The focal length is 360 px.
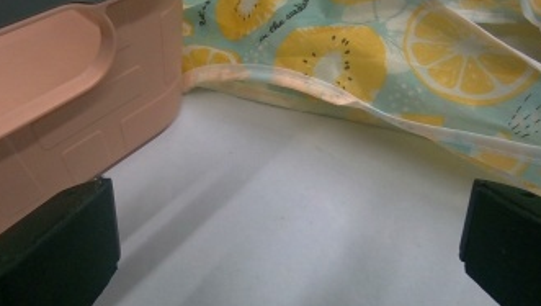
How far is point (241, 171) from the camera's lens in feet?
0.534

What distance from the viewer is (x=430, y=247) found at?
151mm

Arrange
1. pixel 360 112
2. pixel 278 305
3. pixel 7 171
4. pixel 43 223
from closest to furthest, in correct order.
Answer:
pixel 43 223, pixel 7 171, pixel 278 305, pixel 360 112

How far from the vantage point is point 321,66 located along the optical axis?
0.180 m

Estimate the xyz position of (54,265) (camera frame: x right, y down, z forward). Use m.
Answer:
(-0.039, 0.020, 0.061)

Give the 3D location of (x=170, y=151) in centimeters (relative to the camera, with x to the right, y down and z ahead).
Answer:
(-4.7, -0.1, 16.4)

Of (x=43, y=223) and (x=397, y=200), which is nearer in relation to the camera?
(x=43, y=223)

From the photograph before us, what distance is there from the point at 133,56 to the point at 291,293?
104mm

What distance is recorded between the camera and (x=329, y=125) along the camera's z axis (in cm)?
18.7

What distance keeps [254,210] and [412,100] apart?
9.0 cm

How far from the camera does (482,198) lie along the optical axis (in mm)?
82

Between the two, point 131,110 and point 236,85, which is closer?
point 131,110

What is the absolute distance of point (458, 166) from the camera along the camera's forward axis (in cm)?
18.1

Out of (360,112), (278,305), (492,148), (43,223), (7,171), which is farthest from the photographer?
(360,112)

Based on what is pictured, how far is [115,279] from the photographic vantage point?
0.126 meters

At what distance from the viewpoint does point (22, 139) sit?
0.345 feet

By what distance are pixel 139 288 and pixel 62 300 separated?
0.067 m

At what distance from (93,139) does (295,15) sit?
119 millimetres

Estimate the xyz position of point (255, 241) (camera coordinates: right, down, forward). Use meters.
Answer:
(-0.006, 0.036, 0.143)

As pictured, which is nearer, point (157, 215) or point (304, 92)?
point (157, 215)

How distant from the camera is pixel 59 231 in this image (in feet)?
0.204

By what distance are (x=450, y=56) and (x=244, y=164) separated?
11.3 cm

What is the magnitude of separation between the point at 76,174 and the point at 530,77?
20.0 cm
